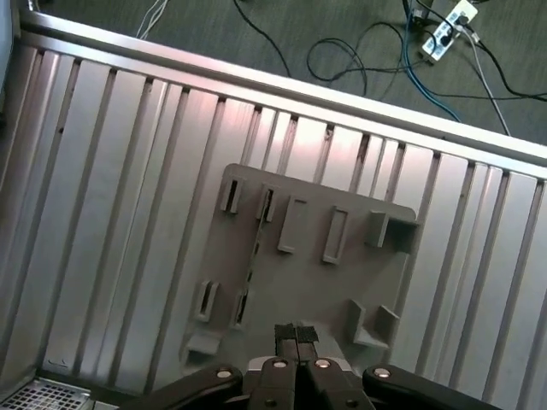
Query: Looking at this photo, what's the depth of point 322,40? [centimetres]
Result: 118.2 cm
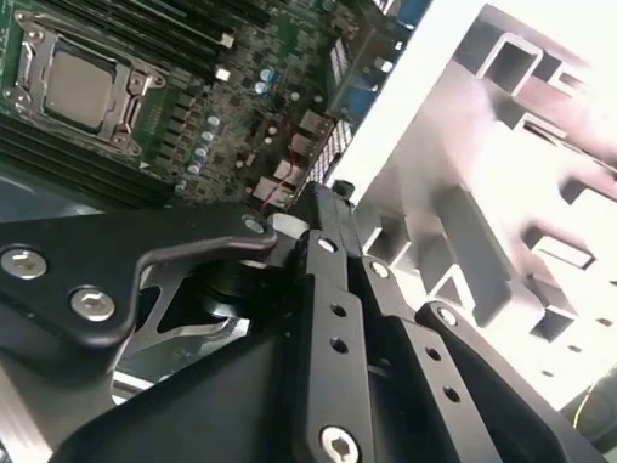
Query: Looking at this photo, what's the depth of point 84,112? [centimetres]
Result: 33.1 cm
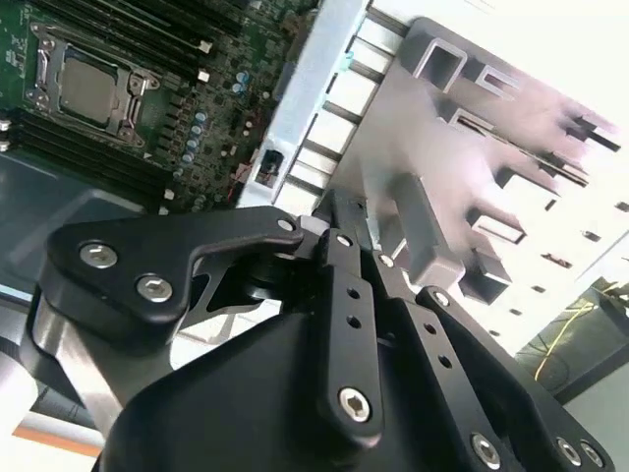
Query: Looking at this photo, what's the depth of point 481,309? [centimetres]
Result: 46.0 cm
